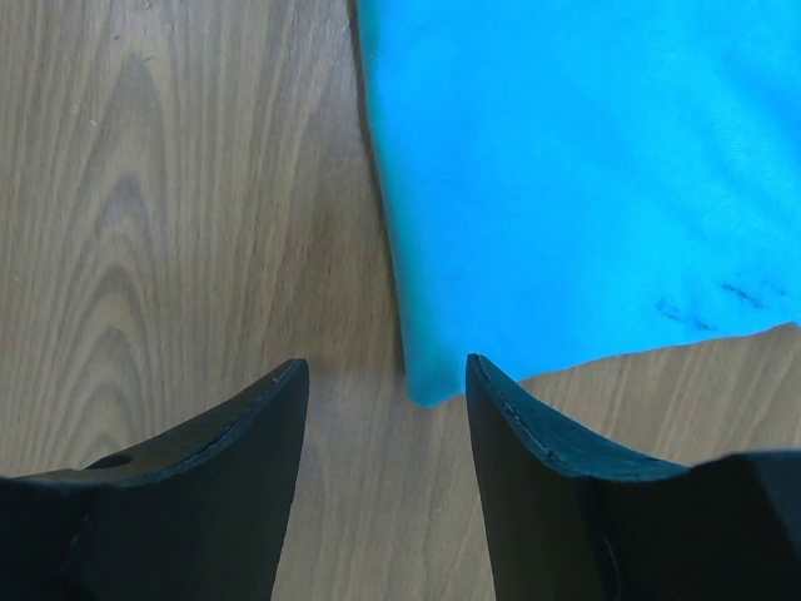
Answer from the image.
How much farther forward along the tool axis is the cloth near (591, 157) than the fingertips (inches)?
2.4 inches

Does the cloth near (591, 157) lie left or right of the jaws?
Right

